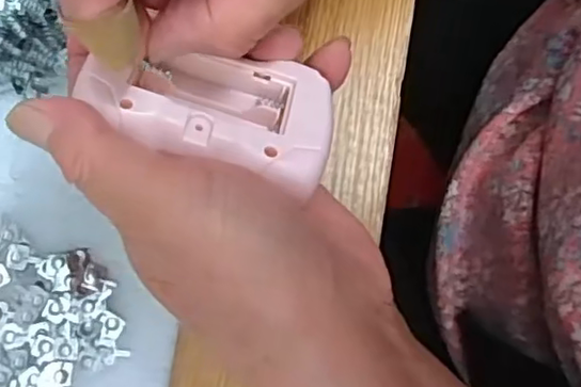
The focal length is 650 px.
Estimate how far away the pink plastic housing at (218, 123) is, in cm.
22.2
